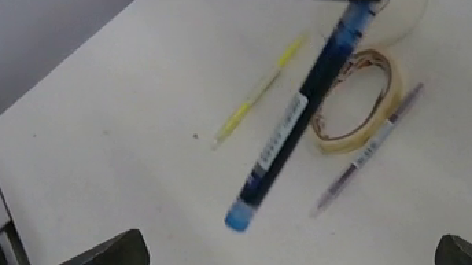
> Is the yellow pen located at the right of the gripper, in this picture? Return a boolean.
False
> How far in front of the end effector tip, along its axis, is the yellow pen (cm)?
29.0 cm
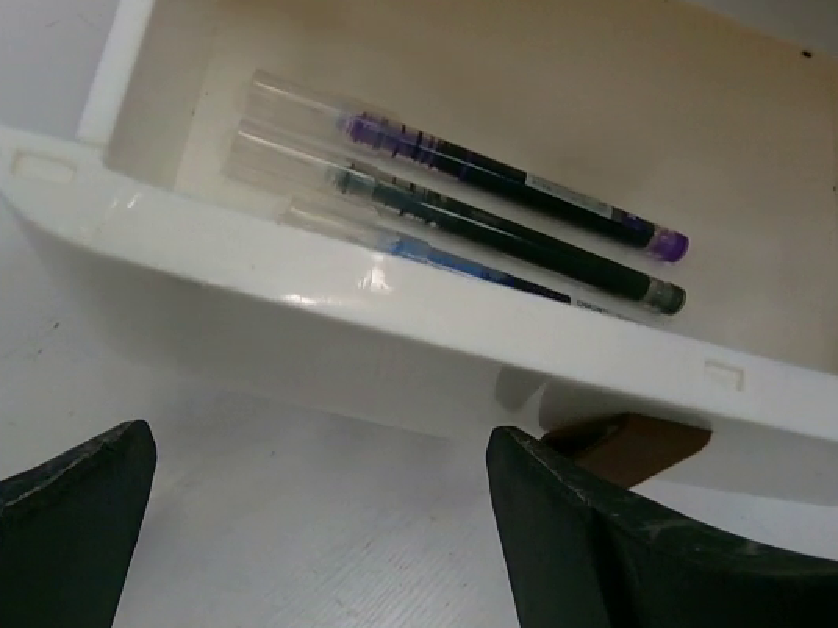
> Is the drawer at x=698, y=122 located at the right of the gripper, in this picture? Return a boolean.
True
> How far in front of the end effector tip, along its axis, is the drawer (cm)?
11.7 cm
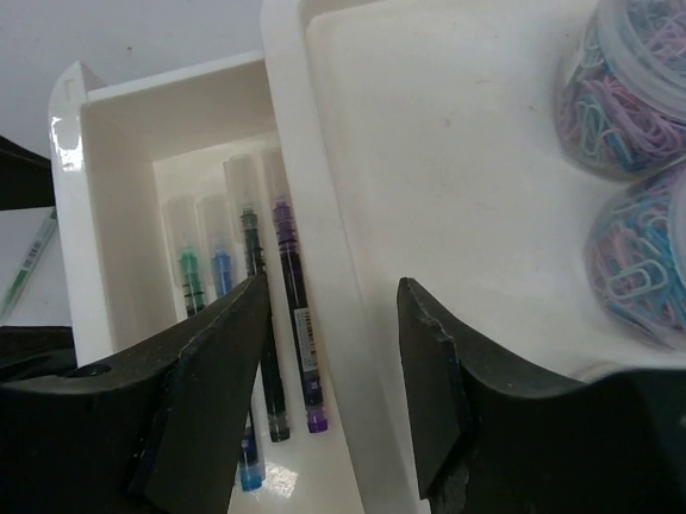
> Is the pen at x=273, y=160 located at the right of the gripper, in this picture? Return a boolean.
False
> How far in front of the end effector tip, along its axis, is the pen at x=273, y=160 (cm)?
10.3 cm
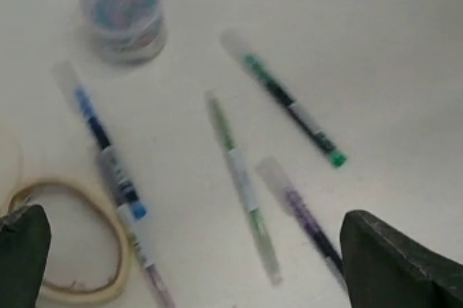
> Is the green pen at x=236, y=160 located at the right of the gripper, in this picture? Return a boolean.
True
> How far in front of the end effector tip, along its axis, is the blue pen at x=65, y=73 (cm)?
24.4 cm
